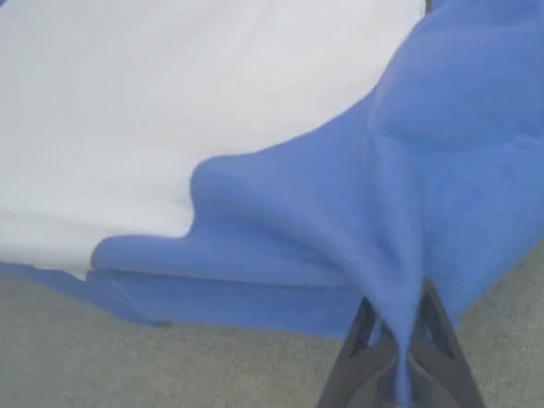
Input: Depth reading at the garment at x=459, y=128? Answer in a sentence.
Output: Measured from the camera, the garment at x=459, y=128 is 6in away.
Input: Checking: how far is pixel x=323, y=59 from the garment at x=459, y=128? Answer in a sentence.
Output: The segment joining pixel x=323, y=59 and the garment at x=459, y=128 has a length of 3in.
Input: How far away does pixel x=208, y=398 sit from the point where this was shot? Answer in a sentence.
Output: From the lens, pixel x=208, y=398 is about 7in away.
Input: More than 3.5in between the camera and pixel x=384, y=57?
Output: yes
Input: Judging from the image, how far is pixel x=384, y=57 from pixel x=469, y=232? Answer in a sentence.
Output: The estimated distance from pixel x=469, y=232 to pixel x=384, y=57 is 4in.
